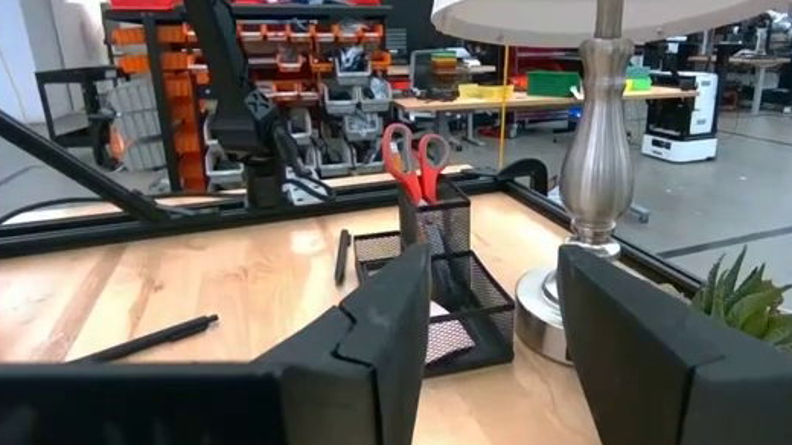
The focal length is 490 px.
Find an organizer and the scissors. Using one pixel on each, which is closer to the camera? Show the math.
Organizer: pixel (471, 328), depth ≈ 37.8 cm
Scissors: pixel (407, 162), depth ≈ 52.7 cm
Compare the depths: 37.8 < 52.7
Answer: organizer
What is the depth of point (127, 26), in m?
2.341
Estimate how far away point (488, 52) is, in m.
4.283
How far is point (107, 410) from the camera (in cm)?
3.5
